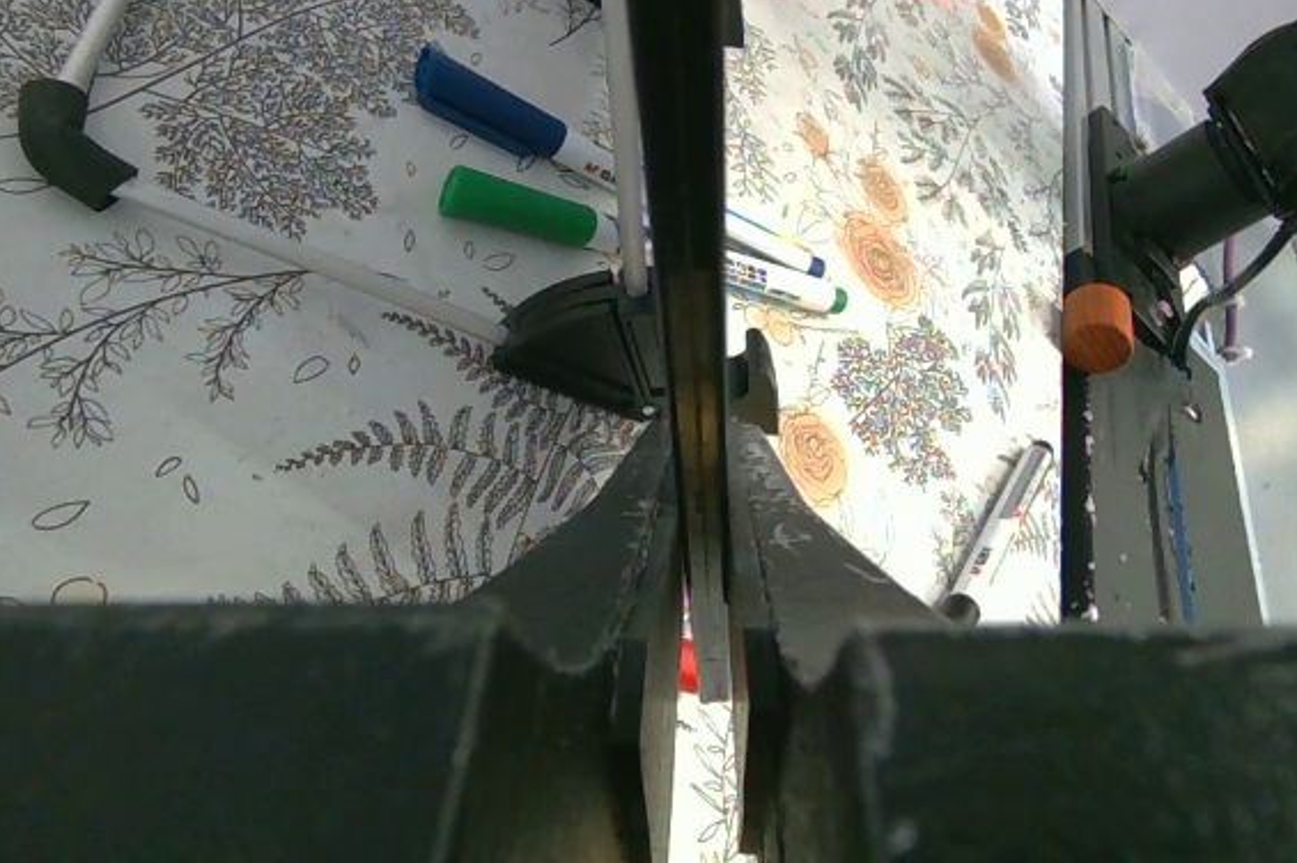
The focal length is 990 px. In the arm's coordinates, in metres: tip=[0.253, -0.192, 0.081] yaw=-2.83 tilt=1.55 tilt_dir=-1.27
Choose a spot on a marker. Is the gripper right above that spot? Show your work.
Marker: at (457, 95)
Spot straight below the gripper: (471, 602)
Offset right in the picture ≈ -0.031 m
Offset up in the picture ≈ 0.122 m
Picture right, in the arm's axes = (cos(yaw), sin(yaw)) = (cos(-2.83), sin(-2.83)) = (-0.952, -0.307)
Picture up, in the arm's axes = (-sin(yaw), cos(yaw)) = (0.307, -0.952)
Move = offset right * picture right + offset up * picture up = -0.031 * (-0.952, -0.307) + 0.122 * (0.307, -0.952) = (0.067, -0.107) m
New position = tip + move = (0.253, -0.192) + (0.067, -0.107) = (0.320, -0.299) m
Distance to move = sqrt(0.067^2 + (-0.107)^2) = 0.126 m
Lined up (within 0.02 m)? 0.126 >= 0.02, so no
